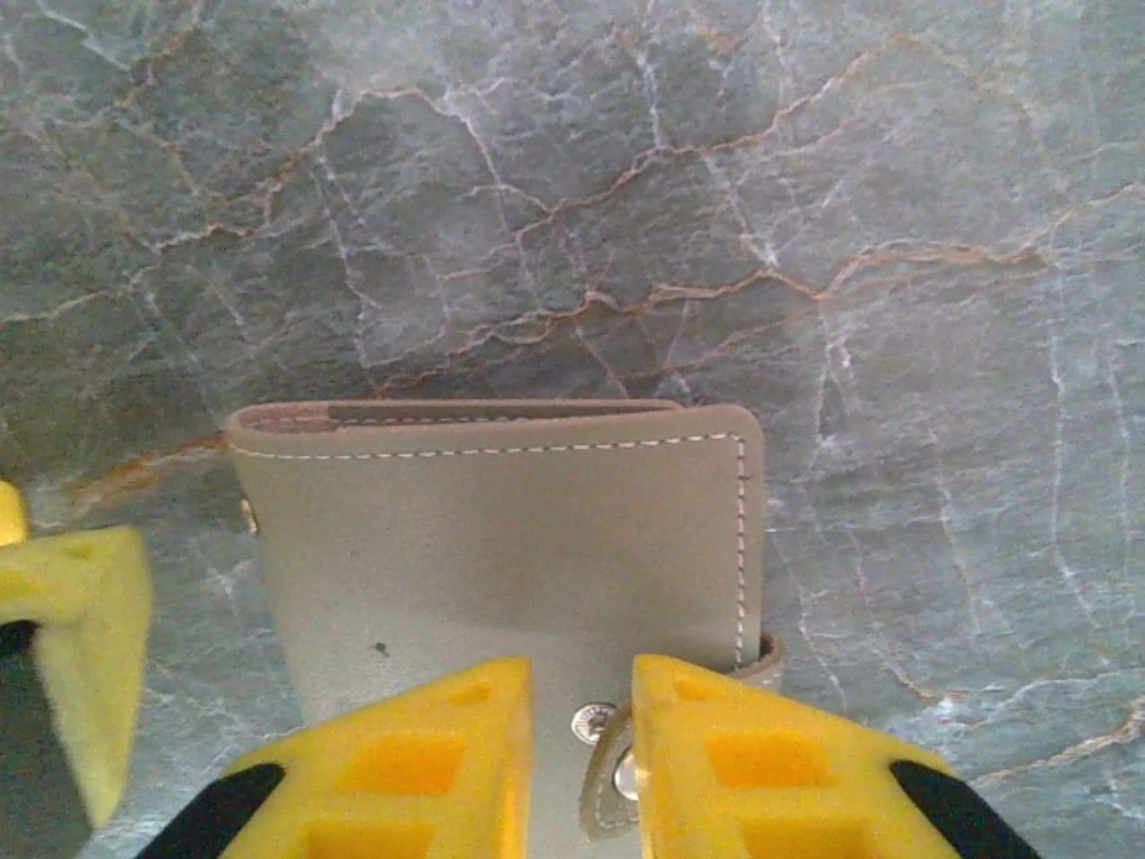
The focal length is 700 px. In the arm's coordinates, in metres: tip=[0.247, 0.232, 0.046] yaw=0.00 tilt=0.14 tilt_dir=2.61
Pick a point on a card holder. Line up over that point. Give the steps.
Card holder: pixel (501, 528)
Spot straight below the gripper: (592, 627)
Error right in the image ≈ -0.013 m
Error up in the image ≈ 0.016 m
Image right, in the arm's axes = (cos(yaw), sin(yaw)) = (cos(0.00), sin(0.00)) = (1.000, 0.000)
Image up, in the arm's axes = (-sin(yaw), cos(yaw)) = (0.000, 1.000)
Move = error right × image right + error up × image up = -0.013 × (1.000, 0.000) + 0.016 × (0.000, 1.000) = (-0.013, 0.016) m
Goal = tip + move = (0.247, 0.232) + (-0.013, 0.016) = (0.234, 0.248) m
Length of the move = √((-0.013)² + 0.016²) = 0.021 m
Already lined up (within 0.02 m)? 0.021 ≥ 0.02, so no
